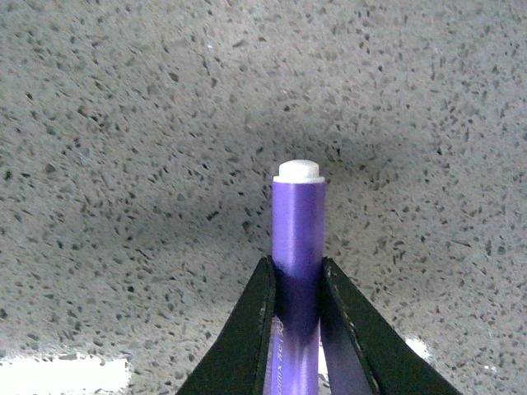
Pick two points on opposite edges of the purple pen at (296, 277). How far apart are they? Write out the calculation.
Real size ≈ 1.2 cm
Edges: (276, 277), (318, 277)
Apparent size = 318 - 276 = 42 px
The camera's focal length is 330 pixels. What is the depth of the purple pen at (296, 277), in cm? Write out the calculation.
Distance = focal length · real size / apparent size = 330 · 1.2 / 42 = 9.4 cm
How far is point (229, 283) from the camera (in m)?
0.106
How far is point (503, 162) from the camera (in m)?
0.119
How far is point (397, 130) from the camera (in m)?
0.112
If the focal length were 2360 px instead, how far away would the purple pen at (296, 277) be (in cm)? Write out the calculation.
Distance = focal length · real size / apparent size = 2360 · 1.2 / 42 = 67.4 cm
